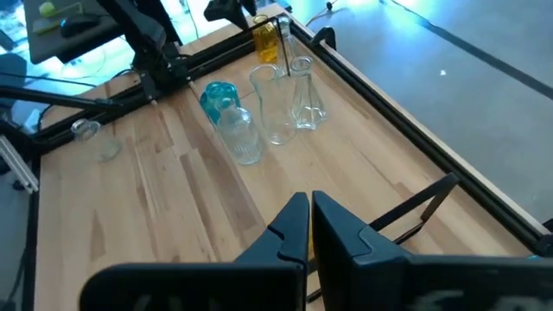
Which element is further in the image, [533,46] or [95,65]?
[95,65]

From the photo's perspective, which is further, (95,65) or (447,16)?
(95,65)

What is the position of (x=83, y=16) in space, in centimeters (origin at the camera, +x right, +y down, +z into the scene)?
(-64.1, -44.6, 89.3)

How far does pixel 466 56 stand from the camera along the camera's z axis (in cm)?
177.4

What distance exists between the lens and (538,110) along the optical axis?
4.812 ft

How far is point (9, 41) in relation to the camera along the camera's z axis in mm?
2913

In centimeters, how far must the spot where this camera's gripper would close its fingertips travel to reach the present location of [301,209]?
2.3

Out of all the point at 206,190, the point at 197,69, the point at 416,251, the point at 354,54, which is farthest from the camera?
the point at 354,54

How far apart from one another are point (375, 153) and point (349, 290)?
48.8cm

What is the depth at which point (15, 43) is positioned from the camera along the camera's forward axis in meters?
2.95

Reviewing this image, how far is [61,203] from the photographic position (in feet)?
1.94

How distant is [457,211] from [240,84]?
0.53m

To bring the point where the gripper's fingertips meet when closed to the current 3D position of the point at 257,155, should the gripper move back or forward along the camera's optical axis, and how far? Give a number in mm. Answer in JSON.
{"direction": "forward", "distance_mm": 391}

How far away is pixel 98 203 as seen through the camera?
0.57m

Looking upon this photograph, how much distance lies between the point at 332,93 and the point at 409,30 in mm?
1789

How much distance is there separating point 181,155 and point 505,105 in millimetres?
1723

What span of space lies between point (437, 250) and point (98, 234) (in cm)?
59.4

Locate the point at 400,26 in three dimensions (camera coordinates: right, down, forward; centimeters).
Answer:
(88.4, -95.9, 207.3)

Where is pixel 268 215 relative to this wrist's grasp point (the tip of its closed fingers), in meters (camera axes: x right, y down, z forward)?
(-0.032, 0.077, 0.335)

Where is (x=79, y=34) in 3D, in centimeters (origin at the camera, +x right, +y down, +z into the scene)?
(-64.8, -38.6, 88.4)

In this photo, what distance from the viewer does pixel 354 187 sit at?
1.463 ft

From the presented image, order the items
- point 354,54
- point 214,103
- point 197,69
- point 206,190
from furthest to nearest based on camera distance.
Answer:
point 354,54 > point 197,69 > point 206,190 > point 214,103

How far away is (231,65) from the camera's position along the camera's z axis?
0.75 metres

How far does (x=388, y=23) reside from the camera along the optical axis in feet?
6.94

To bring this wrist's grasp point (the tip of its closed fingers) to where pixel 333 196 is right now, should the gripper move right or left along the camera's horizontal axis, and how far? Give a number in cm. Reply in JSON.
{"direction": "right", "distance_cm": 7.0}

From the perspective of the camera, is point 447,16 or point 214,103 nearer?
point 214,103

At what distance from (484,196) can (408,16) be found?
2.12 meters
